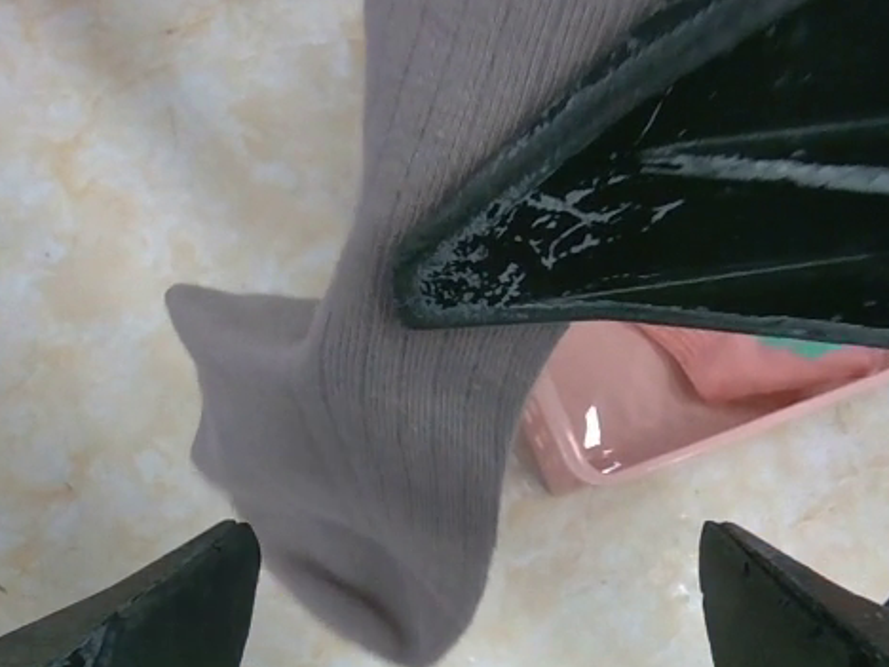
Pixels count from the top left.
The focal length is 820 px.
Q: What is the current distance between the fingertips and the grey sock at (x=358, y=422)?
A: around 35 mm
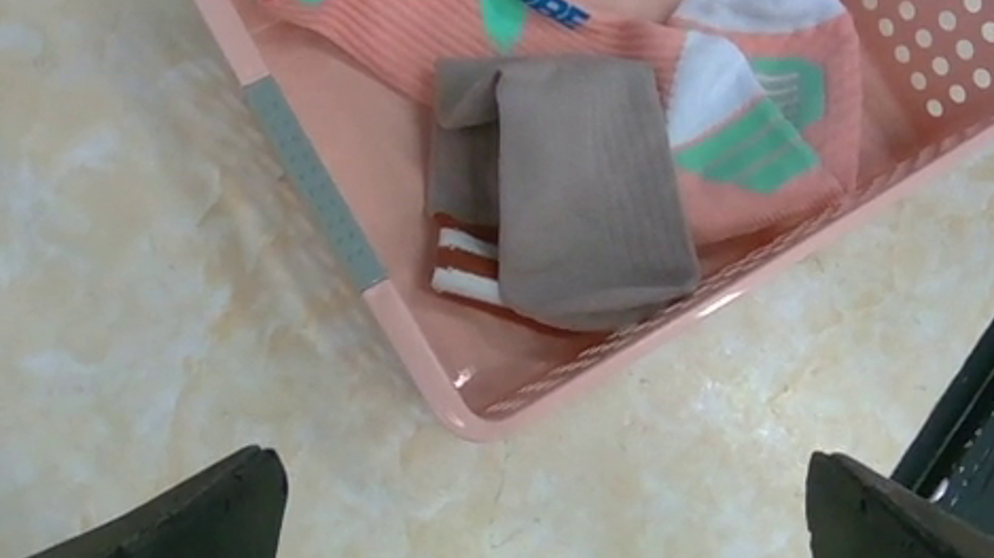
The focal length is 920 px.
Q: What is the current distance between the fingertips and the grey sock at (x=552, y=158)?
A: around 226 mm
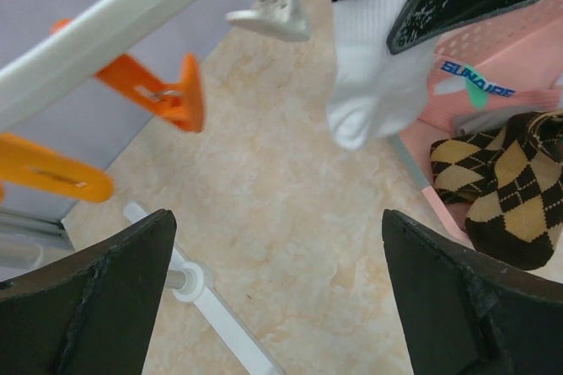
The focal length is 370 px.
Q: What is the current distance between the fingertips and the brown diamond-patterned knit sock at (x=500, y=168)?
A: around 317 mm
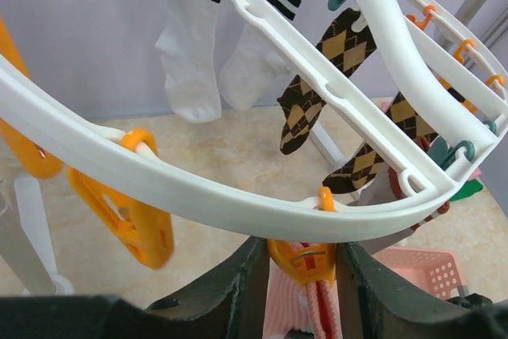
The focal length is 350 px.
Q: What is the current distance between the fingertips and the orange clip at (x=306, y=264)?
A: around 17 mm
